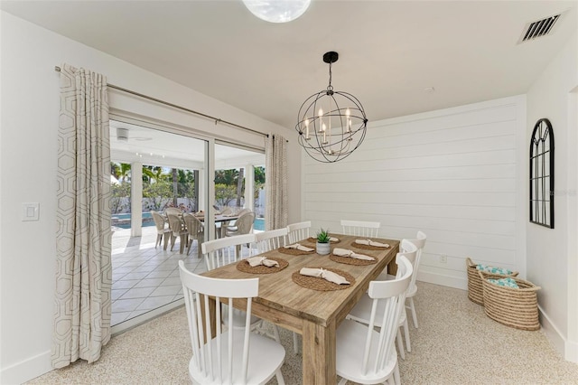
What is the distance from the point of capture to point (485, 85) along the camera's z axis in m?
2.63

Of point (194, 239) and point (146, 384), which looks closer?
point (146, 384)

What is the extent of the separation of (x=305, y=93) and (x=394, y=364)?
266 centimetres

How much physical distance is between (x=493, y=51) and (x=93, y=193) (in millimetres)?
3556

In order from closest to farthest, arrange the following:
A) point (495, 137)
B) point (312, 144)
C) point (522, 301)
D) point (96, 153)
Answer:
point (96, 153) → point (522, 301) → point (495, 137) → point (312, 144)

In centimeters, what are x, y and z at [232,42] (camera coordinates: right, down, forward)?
(-46, -122, 189)

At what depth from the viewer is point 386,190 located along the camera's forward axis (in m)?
3.79

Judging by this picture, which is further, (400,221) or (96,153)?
(400,221)

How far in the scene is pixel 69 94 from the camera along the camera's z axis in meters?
1.79

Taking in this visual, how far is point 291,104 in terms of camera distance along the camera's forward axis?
3.17 meters

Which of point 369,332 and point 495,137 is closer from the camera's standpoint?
point 369,332

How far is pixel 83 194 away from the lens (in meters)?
1.83

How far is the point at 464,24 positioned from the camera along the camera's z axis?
1.68 meters

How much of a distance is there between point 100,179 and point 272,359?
192 cm

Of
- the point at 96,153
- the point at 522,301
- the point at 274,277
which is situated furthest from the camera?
the point at 522,301

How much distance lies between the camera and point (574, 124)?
187 cm

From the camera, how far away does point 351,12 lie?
157 cm

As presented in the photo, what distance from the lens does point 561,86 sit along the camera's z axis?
2000 mm

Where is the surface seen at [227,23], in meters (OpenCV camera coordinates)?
(-0.45, -1.23, 1.69)

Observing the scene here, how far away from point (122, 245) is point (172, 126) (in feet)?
4.57

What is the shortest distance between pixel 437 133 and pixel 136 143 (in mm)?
3918

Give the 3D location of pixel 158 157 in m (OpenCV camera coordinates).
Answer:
(-1.53, -0.41, 2.74)

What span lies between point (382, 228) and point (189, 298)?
11.0 feet
